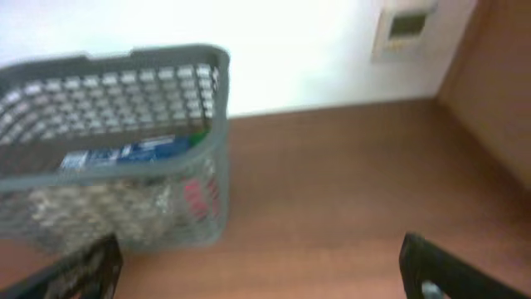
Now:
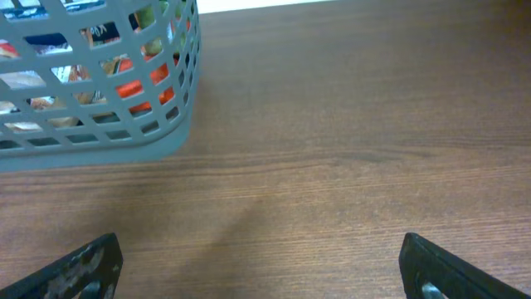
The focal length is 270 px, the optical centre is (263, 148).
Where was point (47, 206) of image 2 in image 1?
[149, 277]
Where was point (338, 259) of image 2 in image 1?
out of view
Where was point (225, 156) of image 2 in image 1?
[245, 244]
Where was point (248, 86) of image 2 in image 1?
[256, 191]
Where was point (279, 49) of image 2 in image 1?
[275, 158]
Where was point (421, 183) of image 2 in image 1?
[352, 264]
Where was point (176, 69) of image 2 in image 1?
[223, 206]
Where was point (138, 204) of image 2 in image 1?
[200, 276]
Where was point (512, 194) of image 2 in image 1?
hidden
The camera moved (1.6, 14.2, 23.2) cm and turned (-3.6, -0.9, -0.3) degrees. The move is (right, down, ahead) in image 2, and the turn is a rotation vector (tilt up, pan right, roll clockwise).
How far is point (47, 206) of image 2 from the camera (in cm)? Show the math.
Match in image 1: (149, 277)
Lens distortion: small
Corrected for the turn = (149, 277) rotated by (3.6, 0.9, 0.3) degrees = (156, 255)
Disparity in x = 156 − 47 = 109 px
Pixels from centre = 156 − 263 = -107 px
Depth = (focal length × move right − pixels from centre × move ahead) ÷ disparity = (270 × 1.6 − (-107) × 23.2) ÷ 109 = (432 − (-2482.4)) ÷ 109 = 2914.4 ÷ 109 = 26.7 cm
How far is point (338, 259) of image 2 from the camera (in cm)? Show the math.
Match in image 1: out of view, so can't triangulate
Estimated depth ≈ 21.1 cm
